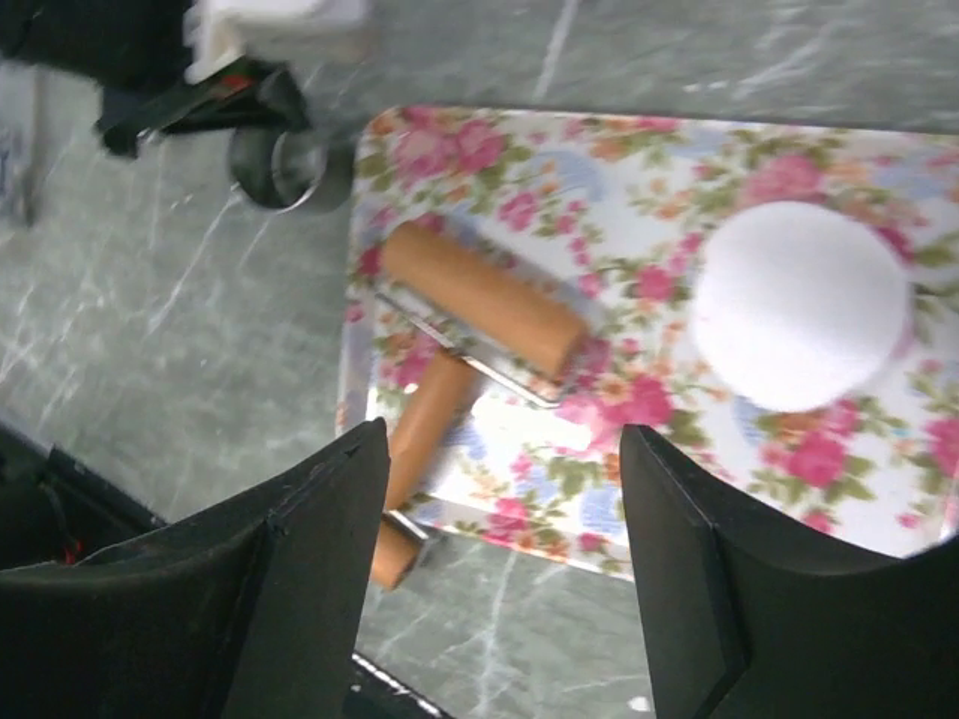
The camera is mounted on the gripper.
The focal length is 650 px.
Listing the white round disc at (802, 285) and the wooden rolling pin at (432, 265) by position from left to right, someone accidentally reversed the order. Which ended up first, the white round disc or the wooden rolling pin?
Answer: The white round disc
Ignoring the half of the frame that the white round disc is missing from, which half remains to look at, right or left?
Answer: Right
